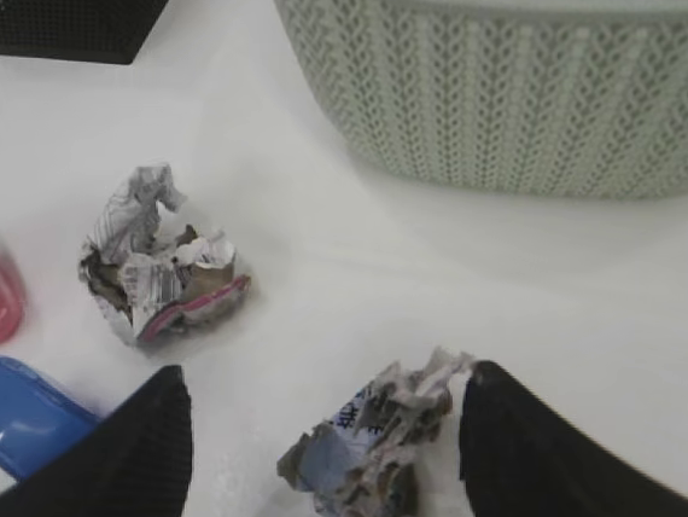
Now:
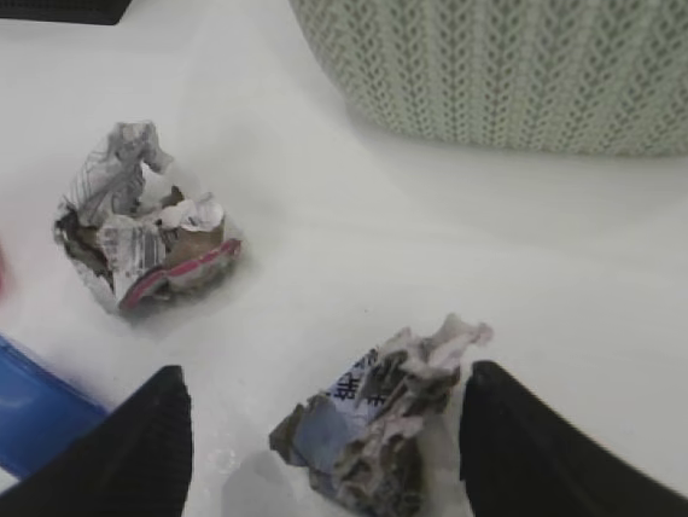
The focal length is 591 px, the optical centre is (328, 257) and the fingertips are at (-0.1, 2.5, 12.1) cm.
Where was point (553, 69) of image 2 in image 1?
[541, 113]
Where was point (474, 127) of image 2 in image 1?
[467, 165]
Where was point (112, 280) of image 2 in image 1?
[131, 315]
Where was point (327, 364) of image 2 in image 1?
[332, 395]
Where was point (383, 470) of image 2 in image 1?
[380, 496]
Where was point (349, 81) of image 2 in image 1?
[347, 120]
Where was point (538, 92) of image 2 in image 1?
[528, 133]
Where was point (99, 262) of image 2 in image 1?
[119, 298]
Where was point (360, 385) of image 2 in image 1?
[358, 415]
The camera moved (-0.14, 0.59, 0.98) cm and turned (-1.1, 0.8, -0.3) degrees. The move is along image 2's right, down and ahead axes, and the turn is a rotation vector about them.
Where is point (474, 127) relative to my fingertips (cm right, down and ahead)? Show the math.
In image 1: (467, 165)
Lens distortion: small
Without the rotation = (467, 165) rotated by (1.1, -0.8, 0.3) degrees = (459, 154)
Disparity in y = 154 - 127 = 27 px
Pixels from centre = 154 - 257 = -103 px
Depth = (focal length * move down - pixels from centre * move ahead) / disparity = (591 * 0.59 - (-103) * 0.98) / 27 = (348.69 - (-100.94)) / 27 = 449.63 / 27 = 16.7 cm
Right of the camera = (x - centre x) * depth / focal length = (474 - 328) * 16.7 / 591 = 4.1 cm
Down from the camera = (y - centre y) * depth / focal length = (127 - 257) * 16.7 / 591 = -3.7 cm
Offset = (right, down, depth) - fingertips = (4.1, -3.7, 16.7) - (-0.1, 2.5, 12.1) = (4.2, -6.2, 4.6) cm
Would closing now pinch that exact spot? no
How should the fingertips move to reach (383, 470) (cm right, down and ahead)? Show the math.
In image 1: (380, 496)
Lens distortion: small, but the point shifts too little to triangulate reliably
Estimated depth: about 10.8 cm
Right of the camera = (x - centre x) * depth / focal length = (383 - 328) * 10.8 / 591 = 1.0 cm
Down from the camera = (y - centre y) * depth / focal length = (470 - 257) * 10.8 / 591 = 3.9 cm
Offset = (right, down, depth) - fingertips = (1.0, 3.9, 10.8) - (-0.1, 2.5, 12.1) = (1.1, 1.4, -1.3) cm
Would closing now pinch that exact spot? yes
